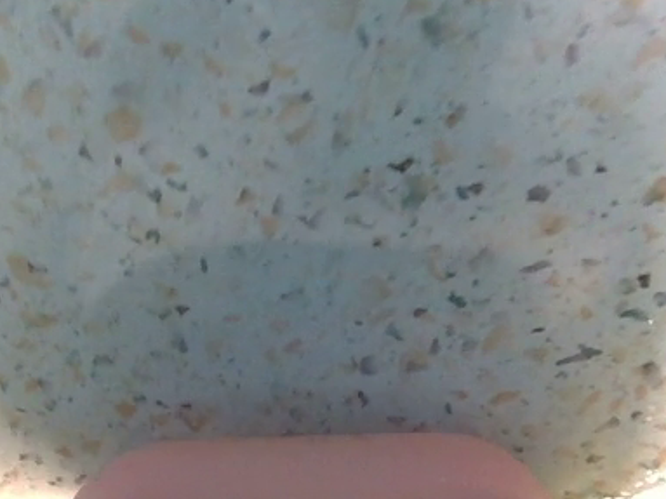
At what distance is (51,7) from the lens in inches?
2.92

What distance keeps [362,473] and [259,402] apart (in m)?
0.021

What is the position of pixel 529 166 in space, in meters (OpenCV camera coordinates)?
(0.022, -0.009, 0.078)

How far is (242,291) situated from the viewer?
86mm

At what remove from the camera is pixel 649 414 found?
0.090 m

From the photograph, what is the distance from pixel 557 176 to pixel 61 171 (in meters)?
0.058

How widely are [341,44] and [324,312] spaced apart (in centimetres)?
3.2

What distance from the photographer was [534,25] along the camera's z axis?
0.240ft

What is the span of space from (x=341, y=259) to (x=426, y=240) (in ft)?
0.034

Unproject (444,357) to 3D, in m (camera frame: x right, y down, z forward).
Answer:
(0.014, 0.014, 0.088)

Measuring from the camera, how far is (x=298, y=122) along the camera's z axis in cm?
7.8

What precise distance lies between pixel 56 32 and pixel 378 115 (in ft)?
0.120

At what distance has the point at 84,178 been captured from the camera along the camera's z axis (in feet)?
0.267

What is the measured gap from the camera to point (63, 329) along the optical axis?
0.089m

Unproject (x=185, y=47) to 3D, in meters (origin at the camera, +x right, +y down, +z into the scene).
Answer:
(-0.016, -0.022, 0.075)

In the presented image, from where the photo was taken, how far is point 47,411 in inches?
3.71

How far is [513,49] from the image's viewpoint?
0.074 metres

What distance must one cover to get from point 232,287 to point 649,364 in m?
0.054
